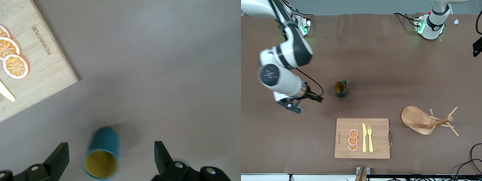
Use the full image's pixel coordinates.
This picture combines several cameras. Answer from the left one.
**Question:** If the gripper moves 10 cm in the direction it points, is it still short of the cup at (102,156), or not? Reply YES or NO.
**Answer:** YES

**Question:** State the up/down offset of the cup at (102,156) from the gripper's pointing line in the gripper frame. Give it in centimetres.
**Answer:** The up/down move of the end effector in its own frame that lines it up with the cup at (102,156) is 13.5 cm down.

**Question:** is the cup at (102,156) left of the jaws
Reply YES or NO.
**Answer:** YES

